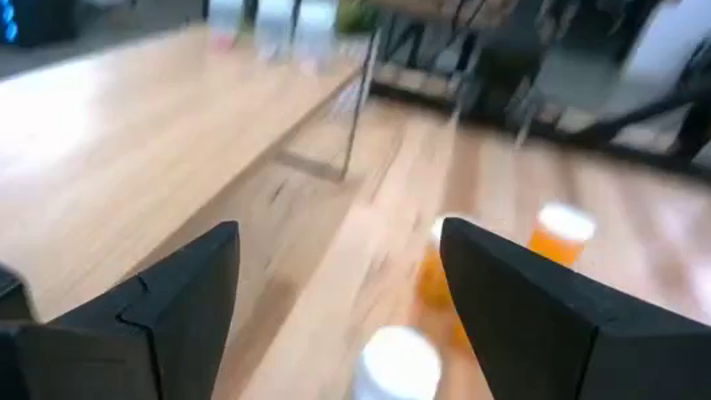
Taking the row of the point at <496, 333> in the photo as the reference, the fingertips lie above it.
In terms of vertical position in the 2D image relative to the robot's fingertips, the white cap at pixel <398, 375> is further down.
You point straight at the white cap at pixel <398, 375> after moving 38 millimeters right and 115 millimeters down.
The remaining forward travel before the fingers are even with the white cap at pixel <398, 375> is 68 millimeters.
